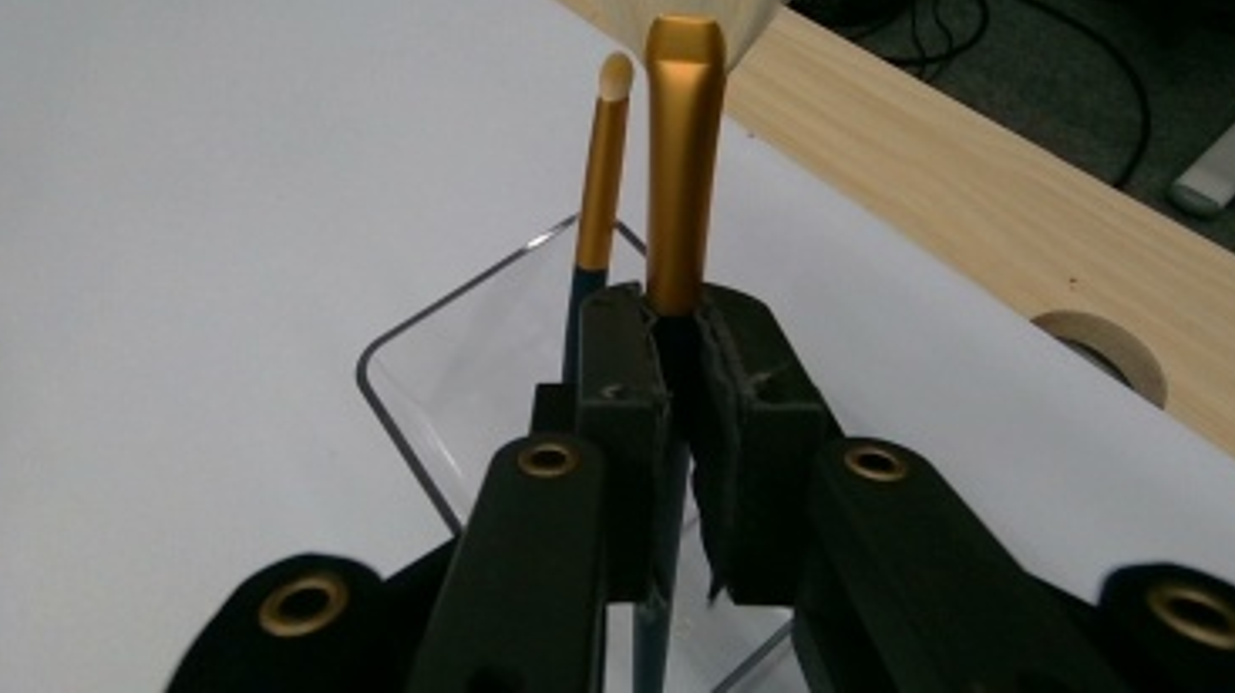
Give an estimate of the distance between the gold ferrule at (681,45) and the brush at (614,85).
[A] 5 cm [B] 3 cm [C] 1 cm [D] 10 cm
A
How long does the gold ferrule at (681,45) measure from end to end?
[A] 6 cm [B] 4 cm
B
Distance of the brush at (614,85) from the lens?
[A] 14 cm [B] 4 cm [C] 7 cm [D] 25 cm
A
